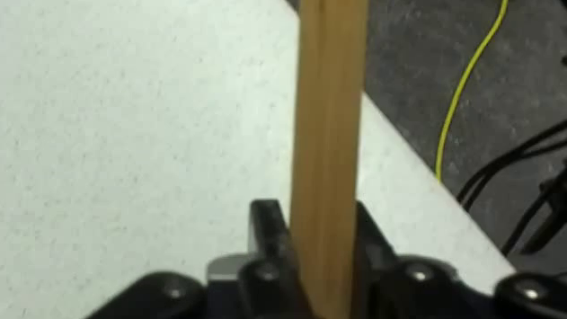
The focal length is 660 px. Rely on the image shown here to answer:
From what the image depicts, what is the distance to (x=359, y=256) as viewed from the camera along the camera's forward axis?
145 mm

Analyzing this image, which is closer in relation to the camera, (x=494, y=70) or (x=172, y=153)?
(x=172, y=153)

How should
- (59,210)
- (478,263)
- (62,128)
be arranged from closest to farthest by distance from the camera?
1. (478,263)
2. (59,210)
3. (62,128)

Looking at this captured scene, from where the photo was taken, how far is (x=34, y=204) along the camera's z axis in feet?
1.190

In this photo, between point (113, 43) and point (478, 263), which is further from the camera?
point (113, 43)

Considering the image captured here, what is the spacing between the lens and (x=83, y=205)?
1.183 ft

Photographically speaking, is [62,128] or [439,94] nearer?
[62,128]

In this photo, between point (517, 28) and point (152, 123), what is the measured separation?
125.5 centimetres

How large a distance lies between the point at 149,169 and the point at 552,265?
1.046m

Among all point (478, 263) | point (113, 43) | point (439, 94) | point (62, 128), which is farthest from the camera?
point (439, 94)

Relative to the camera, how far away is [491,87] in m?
1.419

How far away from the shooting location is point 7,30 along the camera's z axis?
0.423 metres

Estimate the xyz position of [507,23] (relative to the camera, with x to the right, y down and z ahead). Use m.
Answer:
(0.464, -0.287, 1.481)

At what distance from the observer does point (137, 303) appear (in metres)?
0.113

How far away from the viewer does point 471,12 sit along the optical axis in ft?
4.926

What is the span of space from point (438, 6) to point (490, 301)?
1456mm

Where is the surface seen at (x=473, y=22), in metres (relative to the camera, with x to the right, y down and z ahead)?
(0.399, -0.292, 1.486)

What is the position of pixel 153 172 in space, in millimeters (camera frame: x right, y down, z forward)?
(-74, 8, 367)

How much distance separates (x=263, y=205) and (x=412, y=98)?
4.218ft

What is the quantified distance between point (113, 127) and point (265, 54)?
0.101 m

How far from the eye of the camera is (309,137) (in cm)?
14.6

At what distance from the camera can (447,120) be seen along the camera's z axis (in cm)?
138.2
